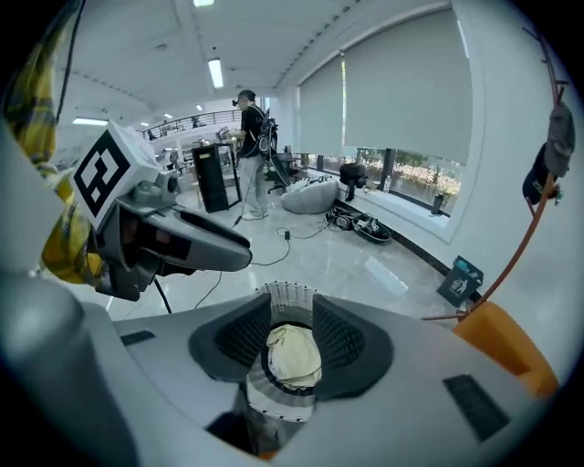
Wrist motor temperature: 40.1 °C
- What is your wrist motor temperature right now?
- 40.1 °C
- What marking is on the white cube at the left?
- A black-and-white square marker pattern
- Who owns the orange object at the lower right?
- I can't tell from the photo.
- Depth estimate for the point at (301,106), please. Reply in plain English.
- From the viewpoint of this photo, the point at (301,106) is 2.52 metres away.
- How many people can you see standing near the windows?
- There is one person standing there.
